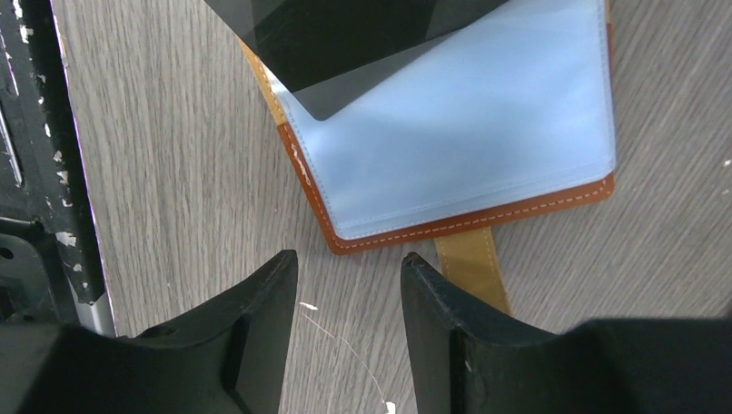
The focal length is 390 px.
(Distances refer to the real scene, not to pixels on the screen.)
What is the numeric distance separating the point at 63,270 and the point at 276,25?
0.527 feet

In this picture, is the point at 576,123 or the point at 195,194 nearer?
the point at 576,123

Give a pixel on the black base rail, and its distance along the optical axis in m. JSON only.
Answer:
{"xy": [29, 152], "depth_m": 0.147}

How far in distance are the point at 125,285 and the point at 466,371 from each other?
0.173 metres

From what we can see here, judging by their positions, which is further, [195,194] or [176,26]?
[195,194]

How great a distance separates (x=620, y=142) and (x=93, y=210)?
20.0cm

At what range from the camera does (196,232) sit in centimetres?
16.0

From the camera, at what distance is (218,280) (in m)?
0.173

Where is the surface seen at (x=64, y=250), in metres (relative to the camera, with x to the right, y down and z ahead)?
(-0.134, 0.019, 0.168)

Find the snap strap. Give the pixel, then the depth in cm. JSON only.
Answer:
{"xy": [472, 262], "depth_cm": 15.2}

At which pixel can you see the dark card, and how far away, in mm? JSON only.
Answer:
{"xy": [337, 26], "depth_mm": 105}

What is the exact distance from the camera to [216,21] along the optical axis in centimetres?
12.0

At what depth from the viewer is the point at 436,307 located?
89 millimetres

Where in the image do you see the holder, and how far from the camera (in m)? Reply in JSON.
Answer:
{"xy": [482, 125], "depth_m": 0.120}

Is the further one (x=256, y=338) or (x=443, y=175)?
(x=443, y=175)

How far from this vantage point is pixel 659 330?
0.034 m

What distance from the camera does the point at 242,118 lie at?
135 millimetres

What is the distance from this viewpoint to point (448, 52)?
11.0 cm

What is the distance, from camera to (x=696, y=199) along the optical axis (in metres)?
0.141

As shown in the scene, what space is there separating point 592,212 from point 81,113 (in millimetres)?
189

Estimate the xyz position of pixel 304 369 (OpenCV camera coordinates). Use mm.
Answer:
(-31, 84, 199)
